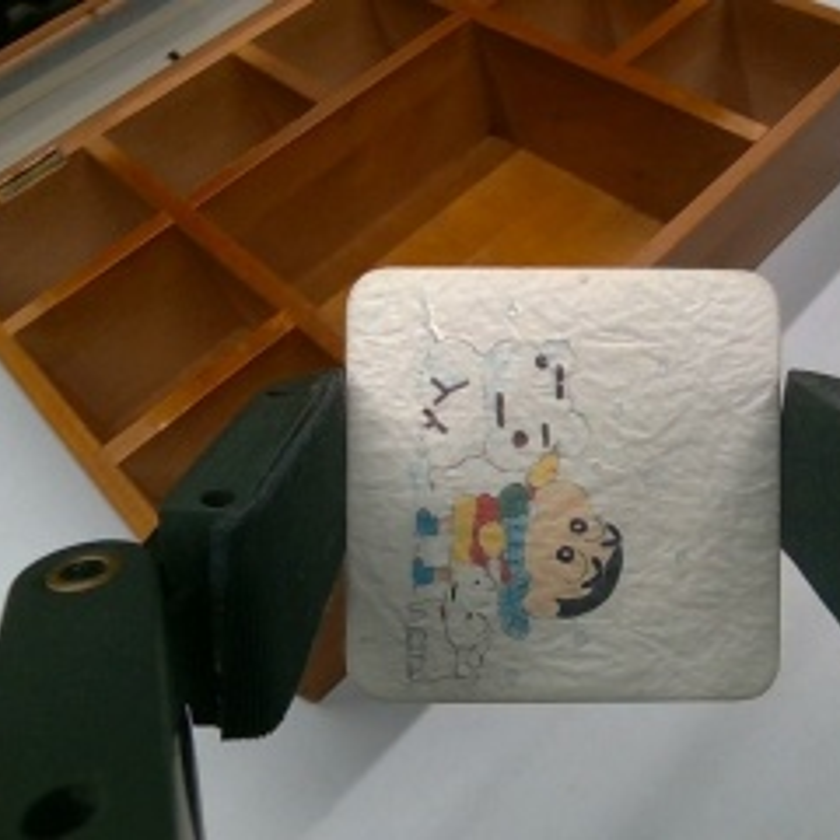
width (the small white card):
2in
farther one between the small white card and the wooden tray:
the wooden tray
